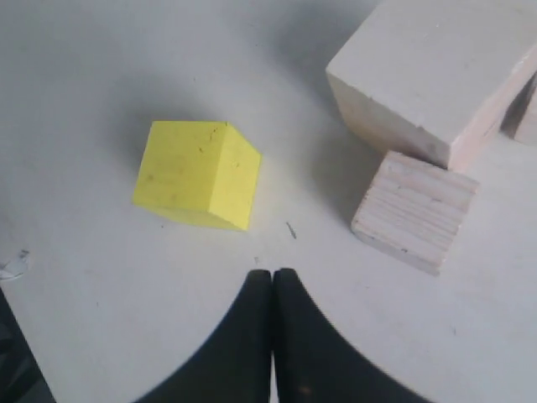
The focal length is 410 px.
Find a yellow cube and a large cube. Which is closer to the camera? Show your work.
Yellow cube: pixel (200, 167), depth: about 26.5 cm
Large cube: pixel (430, 73), depth: about 20.8 cm
Compare the depths: 20.8 < 26.5
Closer: large cube
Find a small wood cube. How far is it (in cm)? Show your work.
Position in the image: (413, 209)
Edge pixels: (369, 188), (457, 229)
Size in pixels = sqrt((457 - 369)^2 + (229 - 188)^2) = 97 px
True size: about 4.9 cm
Depth = focal length * true size / size in pixels = 410 * 4.9 / 97 = 20.7 cm
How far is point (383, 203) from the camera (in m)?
0.227
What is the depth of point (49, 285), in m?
0.356
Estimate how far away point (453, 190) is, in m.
0.217
